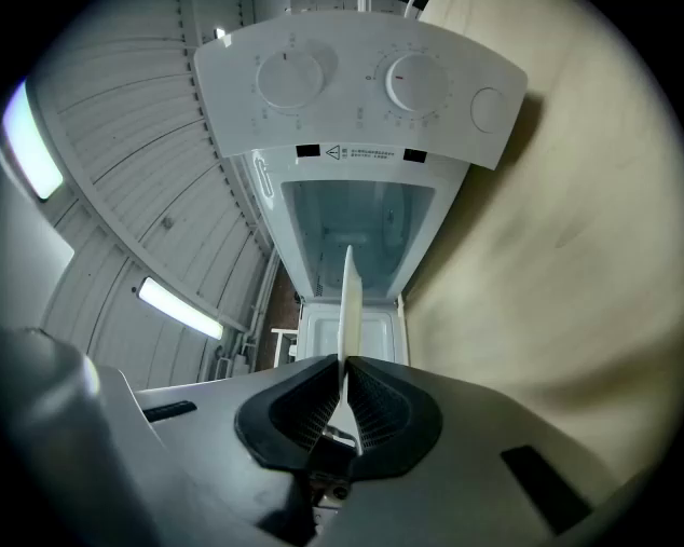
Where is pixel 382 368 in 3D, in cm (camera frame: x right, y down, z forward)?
(2.4, 5.6, 8.6)

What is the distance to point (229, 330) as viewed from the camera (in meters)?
2.231

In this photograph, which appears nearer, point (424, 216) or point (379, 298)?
point (424, 216)

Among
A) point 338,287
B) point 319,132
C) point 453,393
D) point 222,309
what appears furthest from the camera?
point 222,309

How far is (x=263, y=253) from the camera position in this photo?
331.5 centimetres

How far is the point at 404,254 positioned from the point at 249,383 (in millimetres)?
276

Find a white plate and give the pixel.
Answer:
(347, 295)

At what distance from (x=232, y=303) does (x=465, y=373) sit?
2.974m

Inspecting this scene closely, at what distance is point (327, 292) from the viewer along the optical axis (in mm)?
395

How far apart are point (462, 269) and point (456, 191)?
102 mm

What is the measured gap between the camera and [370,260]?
1.506 ft

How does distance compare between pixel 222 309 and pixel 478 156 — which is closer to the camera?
pixel 478 156

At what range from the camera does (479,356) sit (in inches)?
5.83

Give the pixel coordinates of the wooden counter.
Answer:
(569,247)

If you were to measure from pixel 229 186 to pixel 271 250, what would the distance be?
4.922 feet

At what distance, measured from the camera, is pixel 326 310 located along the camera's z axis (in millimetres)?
383

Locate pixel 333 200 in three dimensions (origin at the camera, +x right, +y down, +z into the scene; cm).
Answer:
(-2.4, -21.4, 45.2)

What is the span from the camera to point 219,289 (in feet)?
6.947

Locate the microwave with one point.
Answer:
[358, 219]

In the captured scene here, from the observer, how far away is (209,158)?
1640 mm
